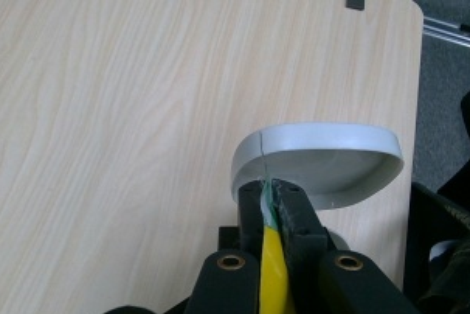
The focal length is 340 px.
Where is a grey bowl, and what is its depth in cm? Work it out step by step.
Location: (321, 159)
Edges: (231, 166), (402, 166)
Size in the image = 402 - 231 = 171 px
Physical size ≈ 7.3 cm
Depth = focal length * physical size / size in the image = 340 * 7.3 / 171 = 14.5 cm
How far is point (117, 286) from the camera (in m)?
0.273
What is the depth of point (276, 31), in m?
0.367
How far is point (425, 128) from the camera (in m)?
1.134
